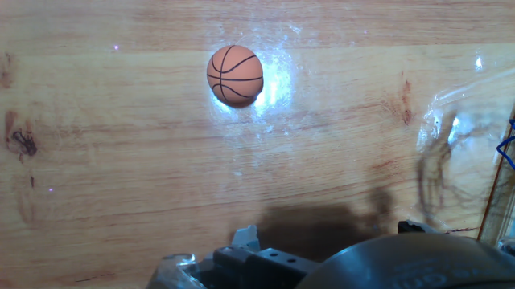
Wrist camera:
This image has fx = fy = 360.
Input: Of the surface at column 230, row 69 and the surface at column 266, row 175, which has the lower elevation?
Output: the surface at column 266, row 175
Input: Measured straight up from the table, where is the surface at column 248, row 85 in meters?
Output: 0.050 m
